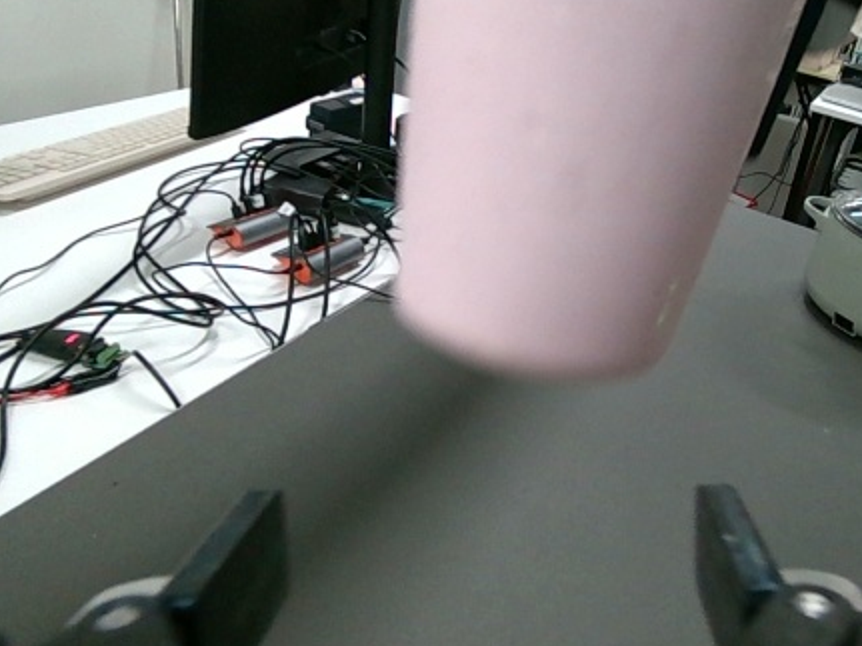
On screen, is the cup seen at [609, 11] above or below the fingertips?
above
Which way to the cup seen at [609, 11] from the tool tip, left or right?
right
